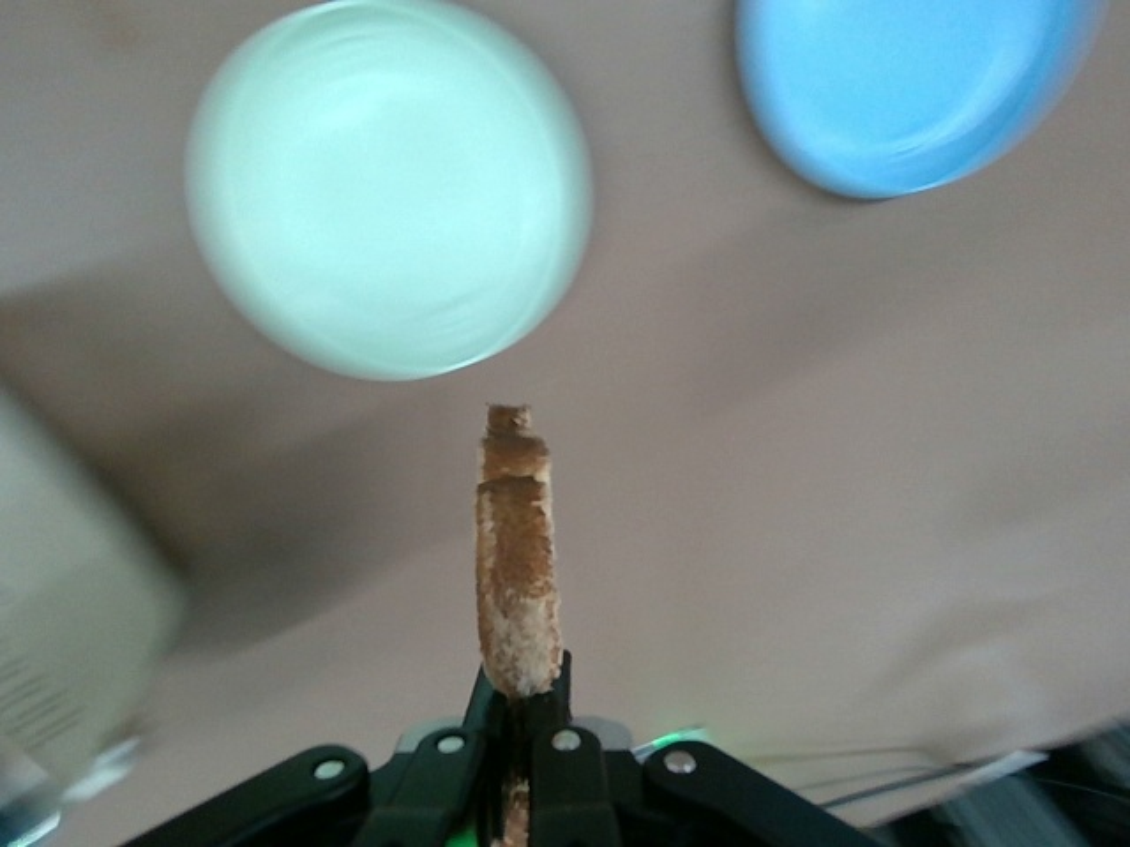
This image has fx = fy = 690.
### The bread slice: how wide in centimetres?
My estimate is 1.7 centimeters.

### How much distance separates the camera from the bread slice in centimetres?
The camera is 14.8 centimeters from the bread slice.

